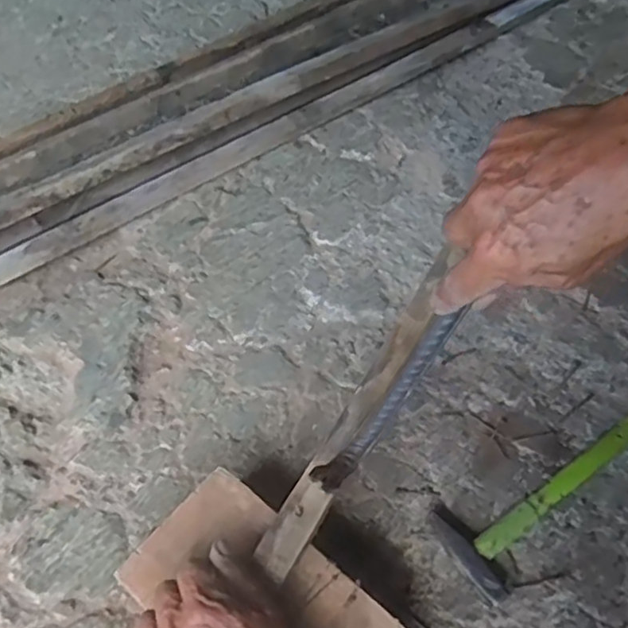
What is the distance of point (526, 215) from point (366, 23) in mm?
809

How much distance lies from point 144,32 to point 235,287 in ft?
1.689

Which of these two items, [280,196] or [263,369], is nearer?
[263,369]

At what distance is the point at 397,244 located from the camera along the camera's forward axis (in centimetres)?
75.8

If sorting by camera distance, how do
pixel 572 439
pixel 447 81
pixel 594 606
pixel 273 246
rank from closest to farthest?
pixel 594 606 → pixel 572 439 → pixel 273 246 → pixel 447 81

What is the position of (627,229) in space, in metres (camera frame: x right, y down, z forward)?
(0.153, -0.041, 0.303)

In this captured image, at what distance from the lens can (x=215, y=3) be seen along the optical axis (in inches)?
41.28

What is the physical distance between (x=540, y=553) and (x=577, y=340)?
0.235 metres

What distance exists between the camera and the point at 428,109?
0.892 m

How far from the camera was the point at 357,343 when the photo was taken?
0.687 meters

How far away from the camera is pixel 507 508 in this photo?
574 mm

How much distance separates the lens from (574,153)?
30.7 centimetres

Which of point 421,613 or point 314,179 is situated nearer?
point 421,613

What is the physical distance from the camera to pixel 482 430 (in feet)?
2.041

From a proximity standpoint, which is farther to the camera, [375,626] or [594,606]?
[594,606]

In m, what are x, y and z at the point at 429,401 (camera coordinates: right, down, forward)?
(0.119, 0.089, 0.644)

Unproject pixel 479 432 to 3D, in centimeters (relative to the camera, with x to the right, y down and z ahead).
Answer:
(16.5, 11.7, 62.2)

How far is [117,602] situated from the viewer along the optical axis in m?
0.555

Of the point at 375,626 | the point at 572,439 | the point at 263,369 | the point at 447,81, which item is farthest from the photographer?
the point at 447,81

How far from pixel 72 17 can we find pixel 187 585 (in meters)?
0.925

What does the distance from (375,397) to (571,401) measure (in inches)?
9.05

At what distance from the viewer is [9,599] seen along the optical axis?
562 mm

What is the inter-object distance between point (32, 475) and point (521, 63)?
2.764ft
